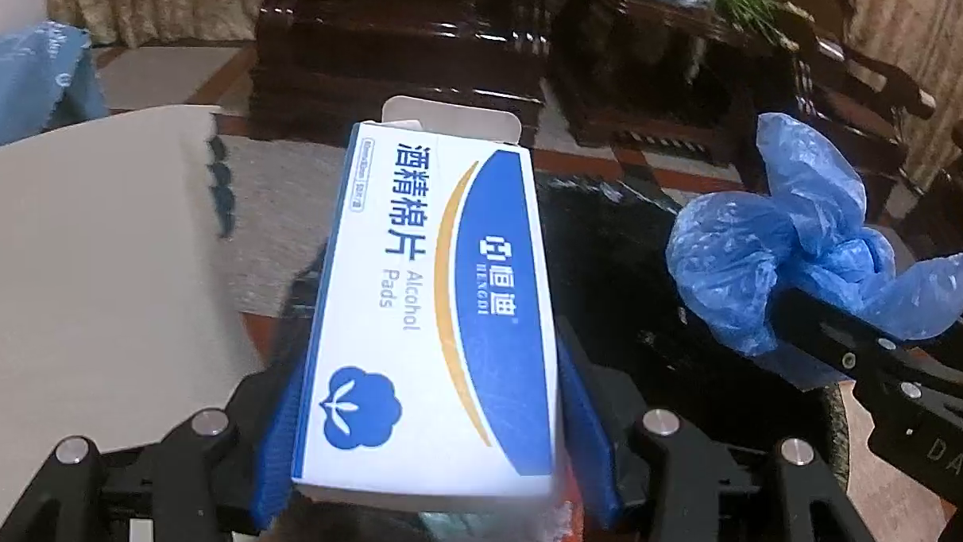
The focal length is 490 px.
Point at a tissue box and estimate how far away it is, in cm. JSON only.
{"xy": [430, 369], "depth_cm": 9.9}
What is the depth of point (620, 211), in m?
0.345
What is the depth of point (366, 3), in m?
1.326
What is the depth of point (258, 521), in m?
0.061
